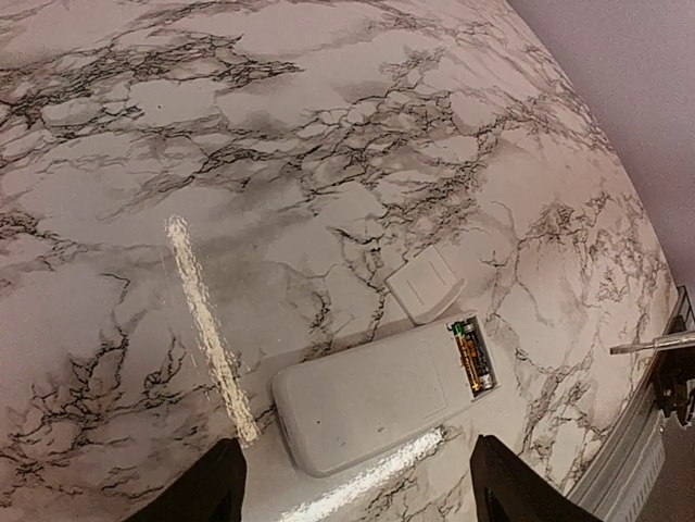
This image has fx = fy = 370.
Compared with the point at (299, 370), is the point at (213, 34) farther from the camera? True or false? True
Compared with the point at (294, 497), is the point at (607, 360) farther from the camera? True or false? True
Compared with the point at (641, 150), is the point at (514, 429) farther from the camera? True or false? False
